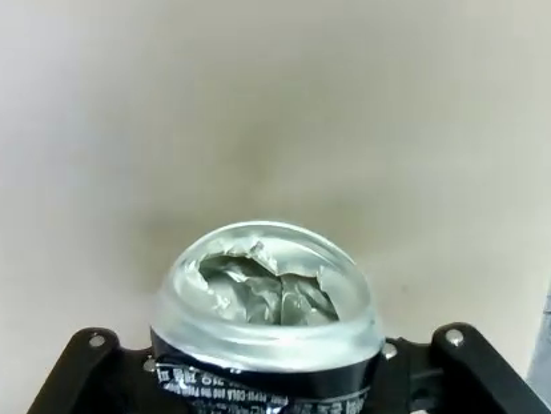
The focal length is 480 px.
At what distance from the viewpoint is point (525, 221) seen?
0.741 ft

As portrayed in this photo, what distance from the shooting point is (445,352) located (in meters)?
0.117

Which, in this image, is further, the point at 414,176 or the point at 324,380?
the point at 414,176

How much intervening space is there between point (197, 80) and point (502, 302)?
0.652ft

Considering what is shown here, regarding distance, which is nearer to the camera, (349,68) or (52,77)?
(52,77)

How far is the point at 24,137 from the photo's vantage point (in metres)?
0.153

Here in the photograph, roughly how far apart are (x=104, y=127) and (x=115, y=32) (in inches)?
1.30

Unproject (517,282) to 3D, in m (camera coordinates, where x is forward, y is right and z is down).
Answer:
(0.242, 0.133, 0.044)

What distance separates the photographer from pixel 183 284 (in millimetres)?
123

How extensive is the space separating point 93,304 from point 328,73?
129mm

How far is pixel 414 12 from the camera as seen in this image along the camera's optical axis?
0.169m

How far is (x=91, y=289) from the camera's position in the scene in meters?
0.182

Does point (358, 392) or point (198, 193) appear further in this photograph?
point (198, 193)

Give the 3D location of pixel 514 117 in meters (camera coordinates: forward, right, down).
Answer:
(0.200, 0.110, -0.040)

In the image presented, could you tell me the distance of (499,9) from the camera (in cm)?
17.8

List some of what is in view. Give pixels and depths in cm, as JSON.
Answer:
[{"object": "crushed dark can", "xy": [266, 312], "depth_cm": 11.8}]

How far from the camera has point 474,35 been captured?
0.179 meters

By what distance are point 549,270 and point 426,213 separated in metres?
0.105
